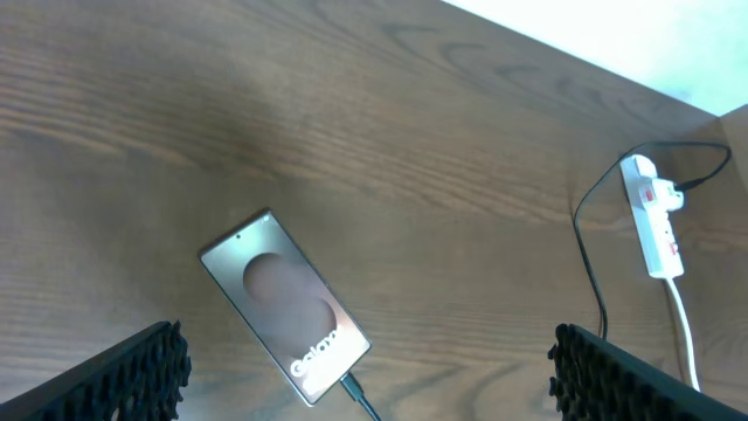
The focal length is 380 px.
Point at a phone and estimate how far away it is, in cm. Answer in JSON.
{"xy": [305, 328], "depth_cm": 34.9}
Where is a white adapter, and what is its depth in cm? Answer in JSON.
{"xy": [656, 199], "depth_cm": 58.7}
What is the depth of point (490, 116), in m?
0.552
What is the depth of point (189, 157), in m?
0.354
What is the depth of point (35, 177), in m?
0.298
